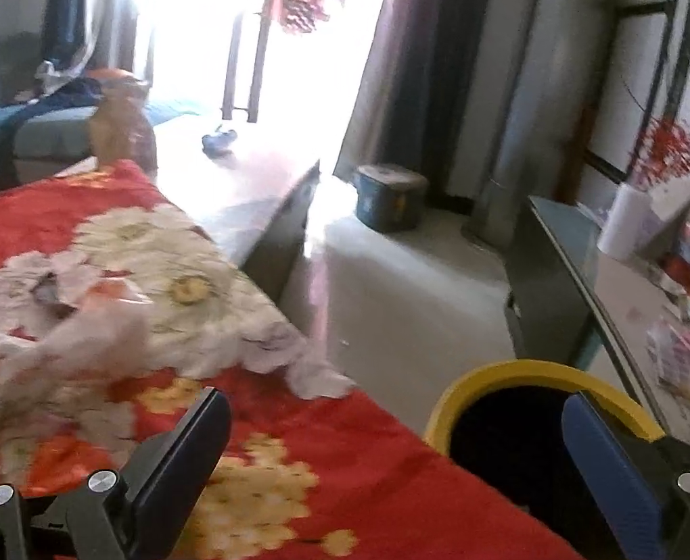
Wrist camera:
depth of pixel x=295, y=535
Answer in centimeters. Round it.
It's about 18 cm away.
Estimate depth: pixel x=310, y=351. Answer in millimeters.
About 297 mm.
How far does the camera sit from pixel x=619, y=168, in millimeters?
The camera is 1348 mm from pixel x=619, y=168.
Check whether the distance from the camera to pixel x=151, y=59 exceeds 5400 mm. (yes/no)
no
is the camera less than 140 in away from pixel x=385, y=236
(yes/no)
yes
